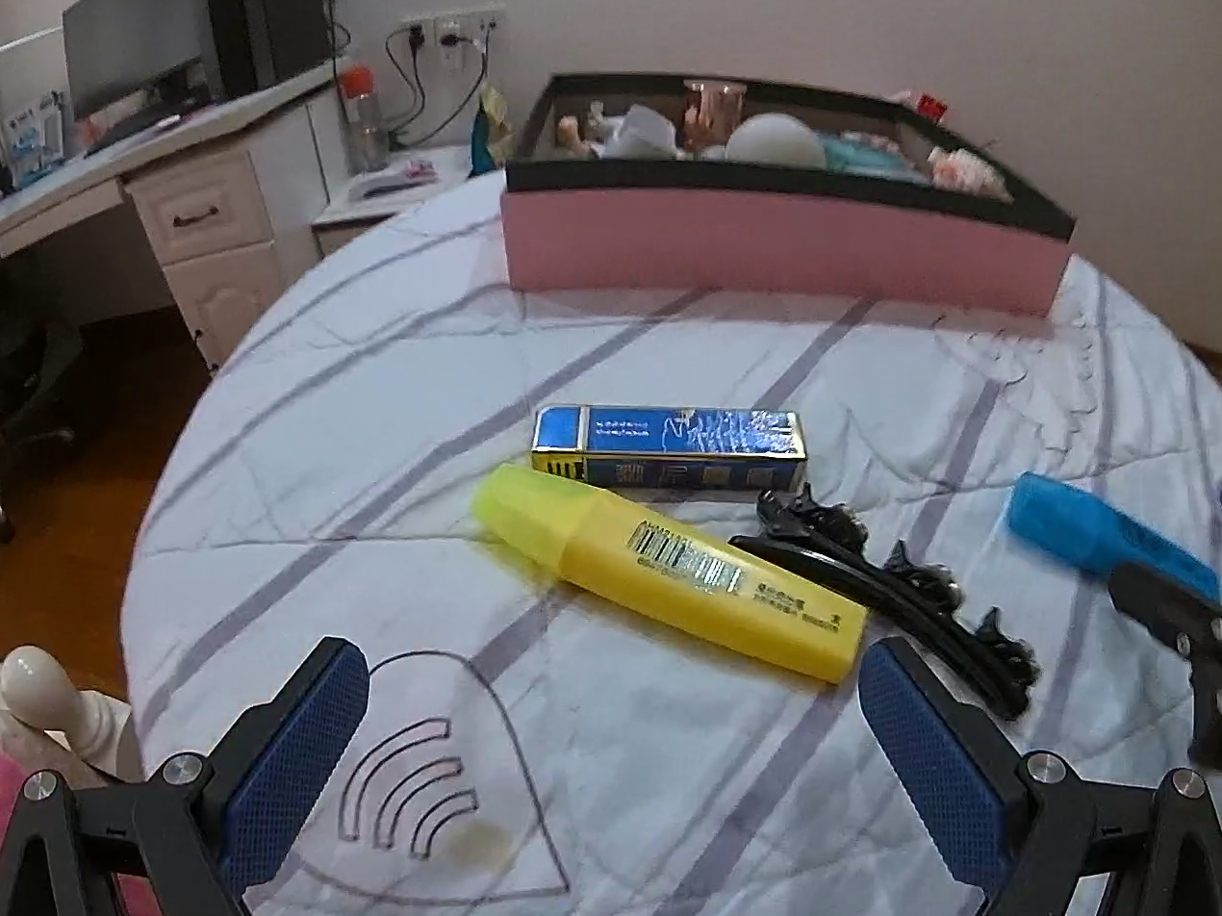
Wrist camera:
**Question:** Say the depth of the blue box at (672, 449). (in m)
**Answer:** 0.164 metres

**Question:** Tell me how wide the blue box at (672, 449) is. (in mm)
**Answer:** 26 millimetres

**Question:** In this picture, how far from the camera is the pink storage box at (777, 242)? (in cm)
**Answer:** 23.1 centimetres

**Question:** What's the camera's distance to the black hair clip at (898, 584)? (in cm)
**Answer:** 13.6 centimetres

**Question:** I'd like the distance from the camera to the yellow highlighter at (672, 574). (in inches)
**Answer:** 5.3 inches

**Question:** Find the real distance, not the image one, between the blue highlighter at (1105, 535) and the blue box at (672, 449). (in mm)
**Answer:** 144 millimetres

